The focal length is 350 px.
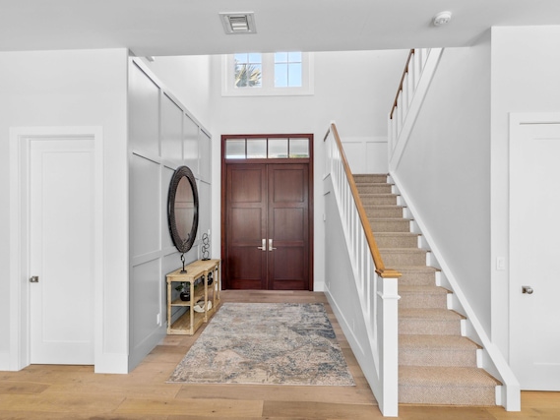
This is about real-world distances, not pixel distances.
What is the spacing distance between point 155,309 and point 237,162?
3.36 meters

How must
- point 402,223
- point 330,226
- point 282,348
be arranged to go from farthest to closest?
point 330,226
point 402,223
point 282,348

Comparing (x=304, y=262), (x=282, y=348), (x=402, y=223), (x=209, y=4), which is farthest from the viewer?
(x=304, y=262)

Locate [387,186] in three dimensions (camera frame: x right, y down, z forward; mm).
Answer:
(1552, -344, 5152)

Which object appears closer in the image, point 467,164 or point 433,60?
point 467,164

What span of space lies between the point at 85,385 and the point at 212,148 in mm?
4405

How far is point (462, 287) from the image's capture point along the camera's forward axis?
3191 mm

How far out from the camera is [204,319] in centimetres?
437

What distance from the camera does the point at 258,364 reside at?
318 cm

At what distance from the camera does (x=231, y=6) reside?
234 cm

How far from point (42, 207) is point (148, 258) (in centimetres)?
103

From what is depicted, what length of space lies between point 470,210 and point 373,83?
413 cm

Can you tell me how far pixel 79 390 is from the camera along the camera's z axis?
8.79 feet

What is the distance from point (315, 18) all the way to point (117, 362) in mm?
3164

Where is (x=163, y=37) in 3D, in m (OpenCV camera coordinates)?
(-0.94, -1.39, 2.79)

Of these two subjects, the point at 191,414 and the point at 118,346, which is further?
the point at 118,346

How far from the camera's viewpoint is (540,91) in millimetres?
2753

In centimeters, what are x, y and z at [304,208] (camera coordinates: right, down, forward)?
(44, -4, 635)

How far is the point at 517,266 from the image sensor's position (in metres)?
2.74

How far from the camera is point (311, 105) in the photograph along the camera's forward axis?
643cm

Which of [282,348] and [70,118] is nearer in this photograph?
[70,118]

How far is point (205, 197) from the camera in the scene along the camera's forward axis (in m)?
5.77

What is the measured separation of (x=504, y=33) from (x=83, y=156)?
142 inches
